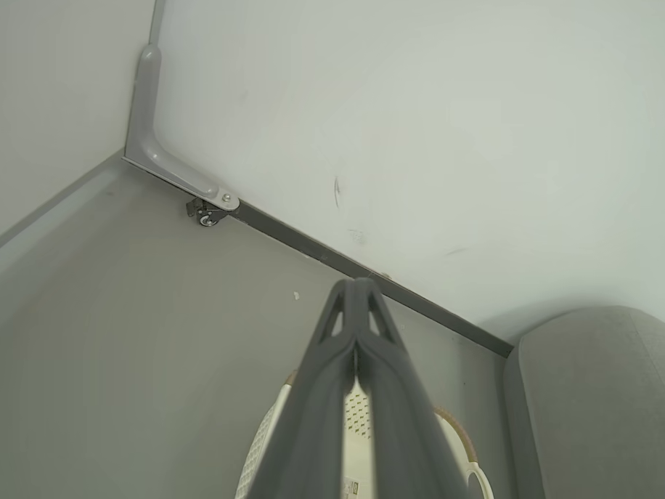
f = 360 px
Input: how far away is the surface at (510, 252) from the camera in this shot
Output: 649 mm.
Input: dist the surface at (325, 86) to the surface at (34, 428)?
Output: 565 mm.
Input: How far is the surface at (582, 280) away from the surface at (425, 78)?
Output: 495 mm.
Input: Depth of the surface at (425, 78) from the viewer?
Output: 484 mm.
Input: Find the real distance, not the image one, between the surface at (1, 69) and the surface at (229, 58).
Output: 283 mm.
Input: Is it the surface at (1, 69) or the surface at (229, 58) that's farther from the camera?
Output: The surface at (229, 58).
